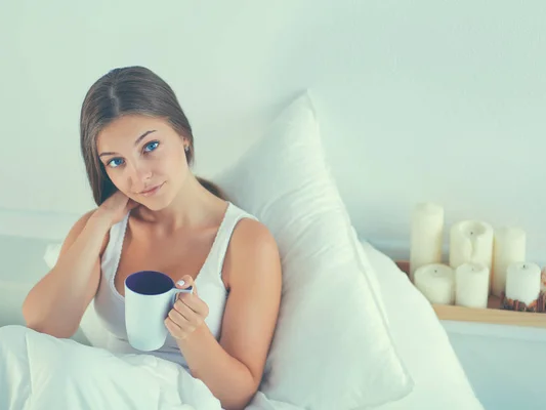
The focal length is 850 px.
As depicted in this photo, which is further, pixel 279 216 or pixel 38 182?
pixel 38 182

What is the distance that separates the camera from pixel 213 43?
5.76 feet

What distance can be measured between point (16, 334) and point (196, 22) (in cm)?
78

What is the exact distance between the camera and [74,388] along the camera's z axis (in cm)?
118

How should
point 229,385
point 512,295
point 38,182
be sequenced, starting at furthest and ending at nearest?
point 38,182 > point 512,295 > point 229,385

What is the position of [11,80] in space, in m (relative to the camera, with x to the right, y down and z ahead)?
(-0.58, -0.28, 1.89)

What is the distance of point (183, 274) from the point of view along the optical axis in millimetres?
1434

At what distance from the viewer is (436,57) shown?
167cm

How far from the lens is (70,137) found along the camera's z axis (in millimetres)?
1914

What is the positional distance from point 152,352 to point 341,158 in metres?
0.61

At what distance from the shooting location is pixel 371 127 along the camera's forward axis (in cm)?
175

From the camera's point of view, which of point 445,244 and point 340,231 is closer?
point 340,231

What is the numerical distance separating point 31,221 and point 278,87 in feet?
2.27

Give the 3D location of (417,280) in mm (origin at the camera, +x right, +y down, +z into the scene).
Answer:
(294, 153, 1717)

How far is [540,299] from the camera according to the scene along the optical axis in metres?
1.69

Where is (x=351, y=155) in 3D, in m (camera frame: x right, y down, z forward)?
(0.17, -0.11, 1.79)

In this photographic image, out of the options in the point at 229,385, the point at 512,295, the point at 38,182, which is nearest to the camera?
the point at 229,385

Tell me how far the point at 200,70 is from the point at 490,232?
69 cm

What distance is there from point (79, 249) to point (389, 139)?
0.68 m

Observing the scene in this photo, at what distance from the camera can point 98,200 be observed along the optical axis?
5.01ft

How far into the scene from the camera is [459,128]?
67.3 inches

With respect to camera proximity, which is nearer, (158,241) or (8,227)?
(158,241)

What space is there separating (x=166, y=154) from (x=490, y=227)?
2.36ft
